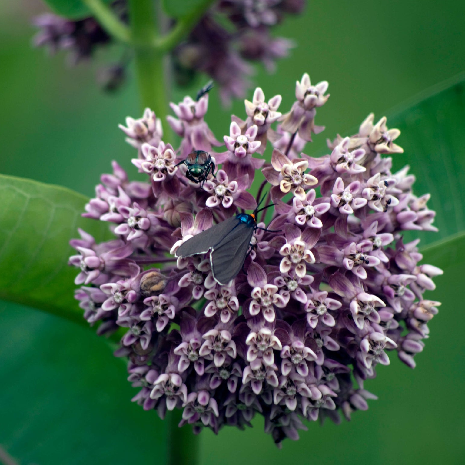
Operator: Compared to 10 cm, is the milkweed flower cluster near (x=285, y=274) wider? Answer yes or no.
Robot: No.
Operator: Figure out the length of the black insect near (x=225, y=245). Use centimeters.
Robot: 2.3 cm.
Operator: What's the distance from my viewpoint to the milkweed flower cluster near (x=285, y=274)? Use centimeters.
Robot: 18.4 cm.
